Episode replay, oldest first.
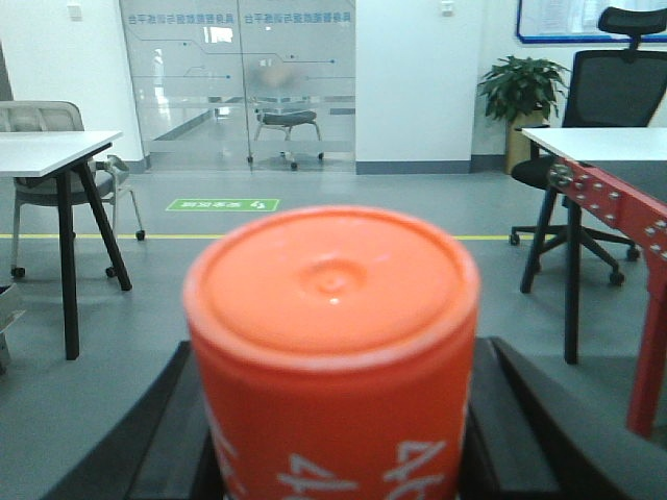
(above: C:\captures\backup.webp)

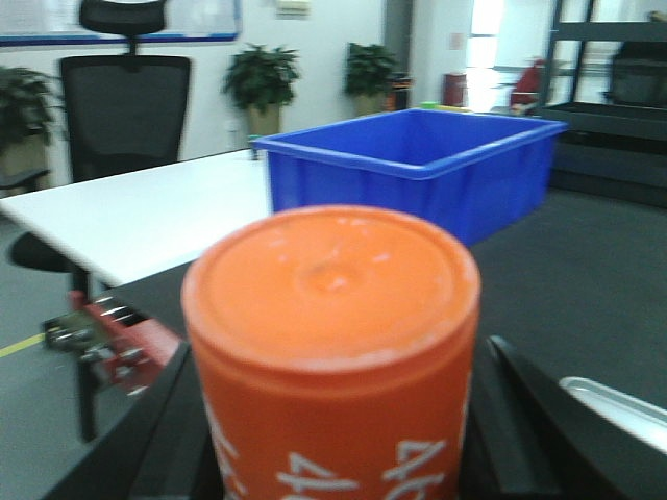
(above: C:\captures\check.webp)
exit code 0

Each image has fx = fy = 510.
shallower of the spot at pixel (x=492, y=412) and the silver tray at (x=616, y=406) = spot at pixel (x=492, y=412)
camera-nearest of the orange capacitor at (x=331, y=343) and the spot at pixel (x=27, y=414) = orange capacitor at (x=331, y=343)
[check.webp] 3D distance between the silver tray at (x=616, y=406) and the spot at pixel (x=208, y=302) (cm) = 53.9
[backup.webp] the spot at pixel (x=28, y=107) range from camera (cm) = 231.5
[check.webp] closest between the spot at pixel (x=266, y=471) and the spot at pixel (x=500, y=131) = spot at pixel (x=266, y=471)
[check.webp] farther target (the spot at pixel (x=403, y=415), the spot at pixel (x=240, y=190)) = spot at pixel (x=240, y=190)
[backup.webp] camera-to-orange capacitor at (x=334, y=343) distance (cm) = 7.0
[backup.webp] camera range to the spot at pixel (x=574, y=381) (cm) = 179.6
